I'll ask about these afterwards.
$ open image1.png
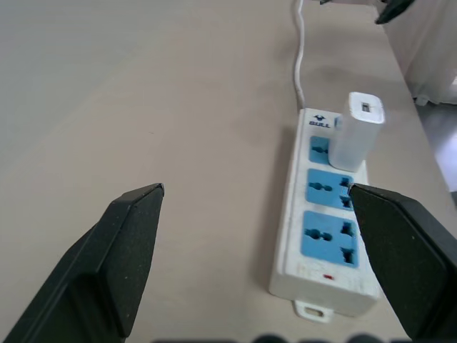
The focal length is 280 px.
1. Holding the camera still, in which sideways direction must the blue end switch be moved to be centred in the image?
Left
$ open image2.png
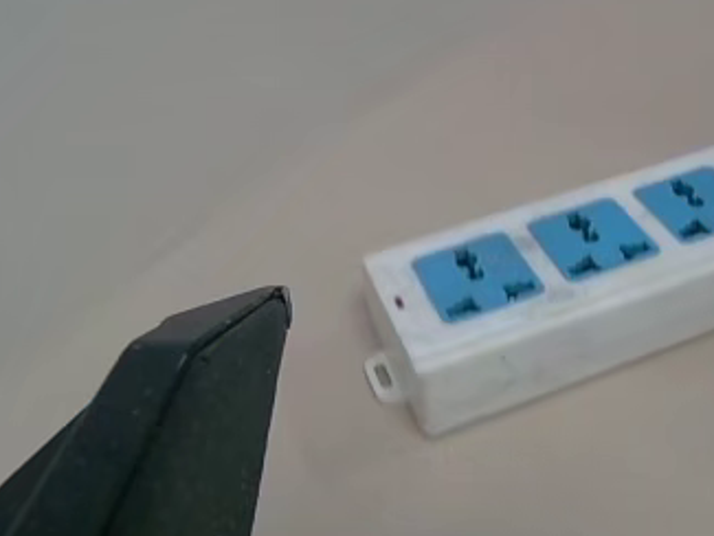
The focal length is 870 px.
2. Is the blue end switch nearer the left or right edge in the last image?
Right
